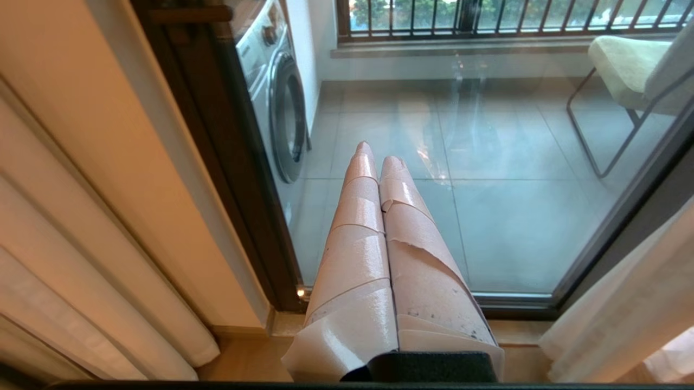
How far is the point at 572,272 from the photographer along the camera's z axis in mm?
1012

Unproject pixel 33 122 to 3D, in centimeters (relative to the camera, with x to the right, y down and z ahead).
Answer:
(-48.5, -12.6, 53.4)

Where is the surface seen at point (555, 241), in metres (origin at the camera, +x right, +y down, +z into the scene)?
(0.544, 0.099, 0.930)

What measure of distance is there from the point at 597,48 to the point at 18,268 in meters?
1.022

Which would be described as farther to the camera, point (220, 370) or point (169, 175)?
point (220, 370)

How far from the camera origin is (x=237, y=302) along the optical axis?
103.1 centimetres

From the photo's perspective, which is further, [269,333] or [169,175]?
[269,333]

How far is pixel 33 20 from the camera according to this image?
0.421 metres

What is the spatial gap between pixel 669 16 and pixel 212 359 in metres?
1.388

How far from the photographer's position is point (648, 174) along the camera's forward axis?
712 millimetres

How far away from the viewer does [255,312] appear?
1085 mm

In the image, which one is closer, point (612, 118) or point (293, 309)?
point (612, 118)

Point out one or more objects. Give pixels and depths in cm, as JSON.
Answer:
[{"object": "chair", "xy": [623, 65], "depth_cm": 57.0}, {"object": "thick beige drape", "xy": [82, 244], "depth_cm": 65.7}]

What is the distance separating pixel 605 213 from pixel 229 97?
2.831 feet

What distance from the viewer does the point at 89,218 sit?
0.641m

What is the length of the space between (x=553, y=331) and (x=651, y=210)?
1.545 feet

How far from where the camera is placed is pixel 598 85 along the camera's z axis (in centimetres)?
60.7

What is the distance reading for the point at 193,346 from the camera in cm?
109.5
